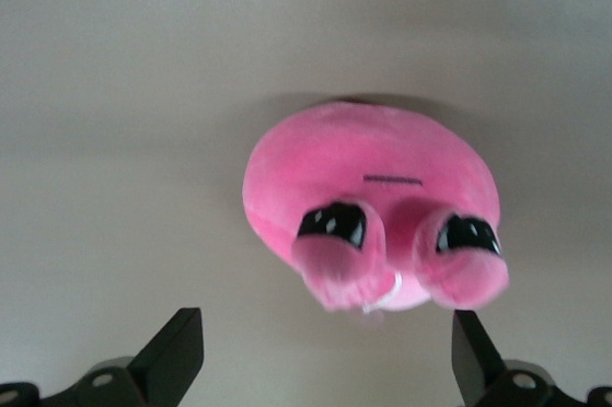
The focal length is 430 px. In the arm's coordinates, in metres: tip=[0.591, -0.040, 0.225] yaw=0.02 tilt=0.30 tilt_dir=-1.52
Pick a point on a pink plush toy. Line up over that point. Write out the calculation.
Pink plush toy: at (366, 196)
Going straight down, the gripper lands at: (330, 283)
Gap right in the image ~ 0.019 m
Gap up in the image ~ 0.015 m
Image right, in the arm's axes = (cos(yaw), sin(yaw)) = (cos(0.02), sin(0.02)) = (1.000, 0.020)
Image up, in the arm's axes = (-sin(yaw), cos(yaw)) = (-0.020, 1.000)
Move = gap right * image right + gap up * image up = 0.019 * (1.000, 0.020) + 0.015 * (-0.020, 1.000) = (0.019, 0.015) m
New position = tip + move = (0.591, -0.040) + (0.019, 0.015) = (0.610, -0.025) m
Distance to move = sqrt(0.019**2 + 0.015**2) = 0.024 m
Lined up before moving (within 0.02 m)? 0.024 >= 0.02, so no
